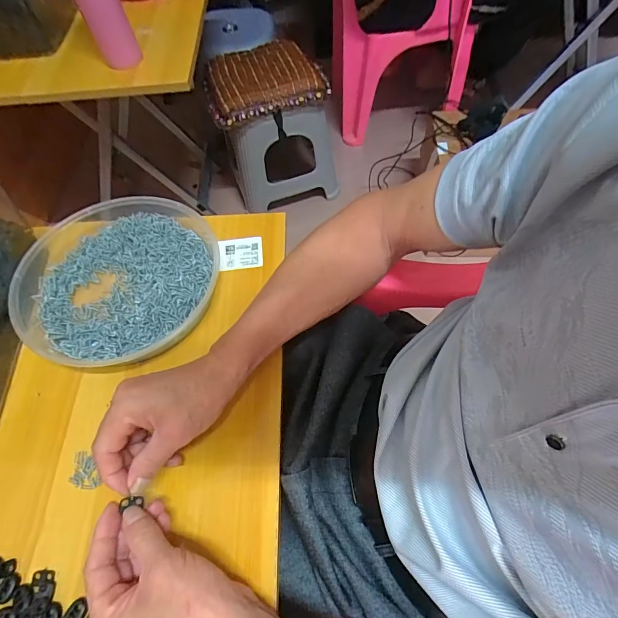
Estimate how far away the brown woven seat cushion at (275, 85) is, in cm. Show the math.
Edge pixels: (207, 102), (322, 68)
Real size ≈ 30.5 cm
Size in pixels = √((322 - 207)² + (102 - 68)²) = 120 px
Focal length ≈ 370 px
Distance from the camera = focal length × real size / size in pixels = 370 × 30.5 / 120 = 94.0 cm
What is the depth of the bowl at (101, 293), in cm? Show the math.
Edge pixels: (10, 284), (215, 282)
Real size ≈ 24.0 cm
Size in pixels = √((215 - 10)² + (284 - 282)²) = 205 px
Distance from the camera = focal length × real size / size in pixels = 370 × 24.0 / 205 = 43.3 cm
